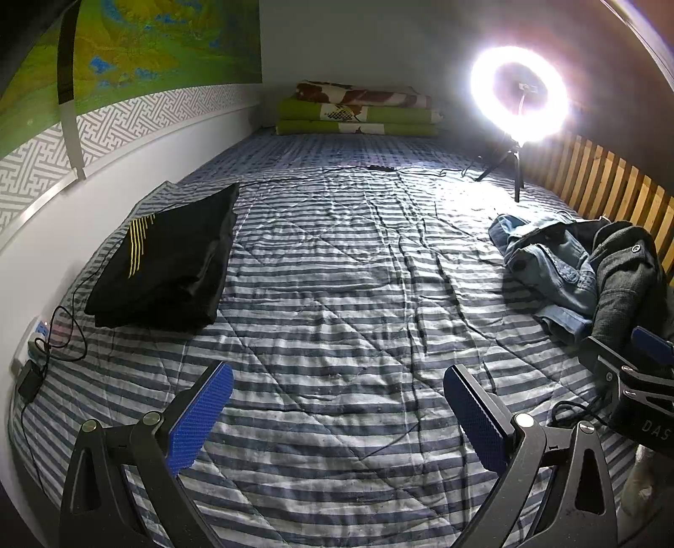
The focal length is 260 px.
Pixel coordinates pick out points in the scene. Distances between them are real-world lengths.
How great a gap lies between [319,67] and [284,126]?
24.19 inches

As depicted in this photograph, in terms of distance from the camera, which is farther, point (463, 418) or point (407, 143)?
point (407, 143)

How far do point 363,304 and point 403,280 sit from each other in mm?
74

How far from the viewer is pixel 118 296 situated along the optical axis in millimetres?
260

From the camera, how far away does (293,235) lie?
46.4cm

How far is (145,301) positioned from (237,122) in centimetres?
144.0

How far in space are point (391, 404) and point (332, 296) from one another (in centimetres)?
16.3

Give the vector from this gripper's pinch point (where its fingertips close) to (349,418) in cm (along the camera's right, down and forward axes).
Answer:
(1.1, 9.5, 9.3)

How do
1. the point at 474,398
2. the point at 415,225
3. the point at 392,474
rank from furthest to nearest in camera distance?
the point at 415,225 → the point at 392,474 → the point at 474,398

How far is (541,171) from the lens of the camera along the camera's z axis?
78.4 cm

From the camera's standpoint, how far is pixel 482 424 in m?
0.068

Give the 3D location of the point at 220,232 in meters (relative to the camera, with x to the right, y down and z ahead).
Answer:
(-0.174, -0.073, 0.346)

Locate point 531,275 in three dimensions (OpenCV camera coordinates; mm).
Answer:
(304, -12, 323)

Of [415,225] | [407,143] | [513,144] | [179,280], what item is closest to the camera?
[179,280]

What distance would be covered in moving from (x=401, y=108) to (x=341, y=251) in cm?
129.7

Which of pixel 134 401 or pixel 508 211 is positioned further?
pixel 508 211

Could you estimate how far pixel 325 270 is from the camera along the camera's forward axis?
38.1cm

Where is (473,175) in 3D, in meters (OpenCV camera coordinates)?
(0.464, -0.369, 0.747)

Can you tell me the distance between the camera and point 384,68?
1.335m

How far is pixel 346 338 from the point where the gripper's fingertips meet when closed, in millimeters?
166

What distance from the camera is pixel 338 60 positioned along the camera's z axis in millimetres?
1317

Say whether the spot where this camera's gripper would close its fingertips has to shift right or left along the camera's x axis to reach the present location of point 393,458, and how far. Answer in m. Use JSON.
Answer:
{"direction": "right", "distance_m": 0.050}

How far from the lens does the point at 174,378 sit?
0.804 feet

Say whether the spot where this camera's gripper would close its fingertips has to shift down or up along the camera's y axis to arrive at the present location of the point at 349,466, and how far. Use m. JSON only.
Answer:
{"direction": "down", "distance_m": 0.128}

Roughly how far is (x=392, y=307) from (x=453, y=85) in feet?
6.376

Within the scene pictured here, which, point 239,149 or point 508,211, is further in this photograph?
point 239,149

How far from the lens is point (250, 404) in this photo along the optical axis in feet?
0.758
